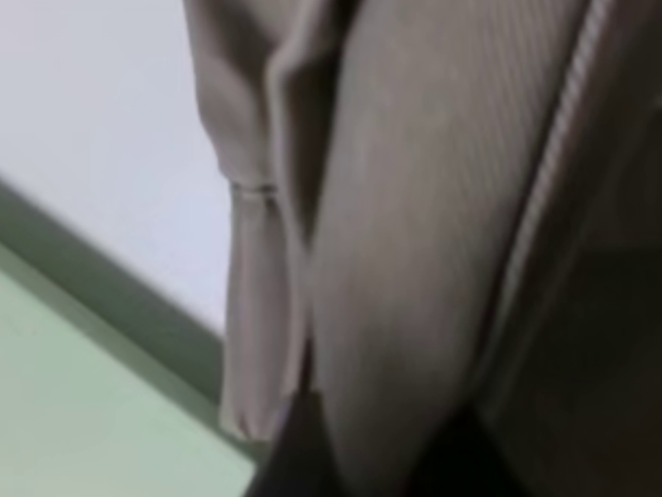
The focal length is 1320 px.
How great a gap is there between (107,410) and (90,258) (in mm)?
32

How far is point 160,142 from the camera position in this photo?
10.01 inches

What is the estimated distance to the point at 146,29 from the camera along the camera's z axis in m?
0.25

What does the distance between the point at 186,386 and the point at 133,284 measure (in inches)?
0.90

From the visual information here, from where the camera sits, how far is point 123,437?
0.900 ft

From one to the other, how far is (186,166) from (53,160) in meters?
0.04

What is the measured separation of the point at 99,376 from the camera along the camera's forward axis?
0.901ft

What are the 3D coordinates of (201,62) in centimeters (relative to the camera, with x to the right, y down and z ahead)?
(-2.2, -3.1, 22.0)

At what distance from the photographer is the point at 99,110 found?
0.858 feet

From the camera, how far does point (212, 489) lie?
0.26m

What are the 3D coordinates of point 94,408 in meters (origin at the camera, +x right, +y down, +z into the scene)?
(-0.049, 0.033, 0.277)

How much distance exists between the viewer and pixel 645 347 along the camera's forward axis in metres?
0.19

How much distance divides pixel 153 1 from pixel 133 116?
2.3 cm

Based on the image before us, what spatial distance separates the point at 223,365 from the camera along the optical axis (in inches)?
10.07

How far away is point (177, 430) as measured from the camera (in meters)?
0.27

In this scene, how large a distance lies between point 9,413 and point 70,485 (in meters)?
0.02

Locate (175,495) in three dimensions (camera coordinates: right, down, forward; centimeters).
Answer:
(-3.1, 4.9, 26.9)
